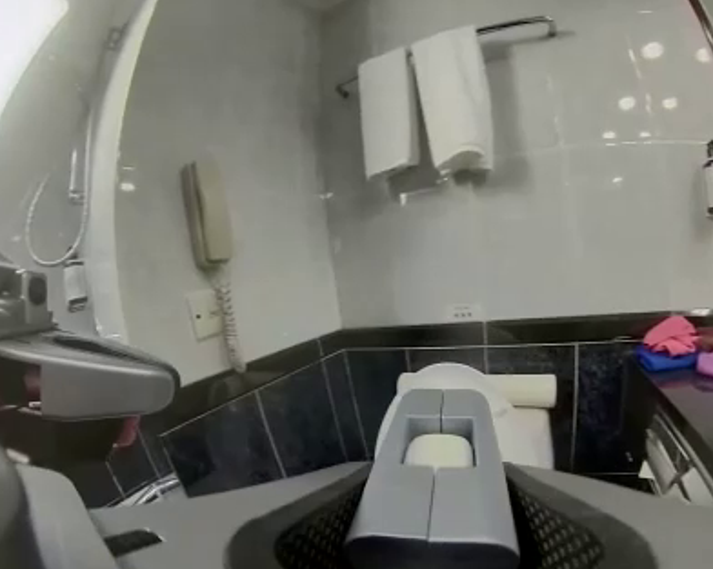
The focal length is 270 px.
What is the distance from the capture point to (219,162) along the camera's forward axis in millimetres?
616

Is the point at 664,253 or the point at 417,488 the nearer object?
the point at 417,488

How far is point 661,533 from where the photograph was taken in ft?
0.06

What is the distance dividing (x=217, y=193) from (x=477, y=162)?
21.21 inches

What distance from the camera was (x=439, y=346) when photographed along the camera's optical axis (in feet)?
2.30

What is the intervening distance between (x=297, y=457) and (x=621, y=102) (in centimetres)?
120.2

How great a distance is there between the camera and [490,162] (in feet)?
1.82

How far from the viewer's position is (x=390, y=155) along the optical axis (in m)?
0.64

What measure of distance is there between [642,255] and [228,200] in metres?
0.94

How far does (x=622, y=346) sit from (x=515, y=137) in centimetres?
56.8

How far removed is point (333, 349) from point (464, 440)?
791 millimetres

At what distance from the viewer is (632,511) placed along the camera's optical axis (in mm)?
31

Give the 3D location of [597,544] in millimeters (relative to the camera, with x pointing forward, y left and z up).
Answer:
(28, -48, -58)

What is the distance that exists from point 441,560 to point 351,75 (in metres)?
1.07

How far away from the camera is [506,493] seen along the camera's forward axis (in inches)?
2.36

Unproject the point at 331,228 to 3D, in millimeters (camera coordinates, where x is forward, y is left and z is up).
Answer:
(882, 79, 175)

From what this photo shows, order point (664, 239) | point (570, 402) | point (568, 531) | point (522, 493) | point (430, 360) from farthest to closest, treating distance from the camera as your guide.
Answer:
point (430, 360) → point (570, 402) → point (664, 239) → point (522, 493) → point (568, 531)

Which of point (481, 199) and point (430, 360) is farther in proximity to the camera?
point (430, 360)

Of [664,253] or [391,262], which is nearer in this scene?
[664,253]

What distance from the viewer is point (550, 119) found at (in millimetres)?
497

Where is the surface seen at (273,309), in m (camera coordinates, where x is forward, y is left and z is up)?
(0.706, 0.208, -0.060)

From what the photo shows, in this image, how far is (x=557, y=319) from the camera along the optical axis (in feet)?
1.69

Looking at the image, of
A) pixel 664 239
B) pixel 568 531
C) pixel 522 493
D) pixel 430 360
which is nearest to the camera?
pixel 568 531
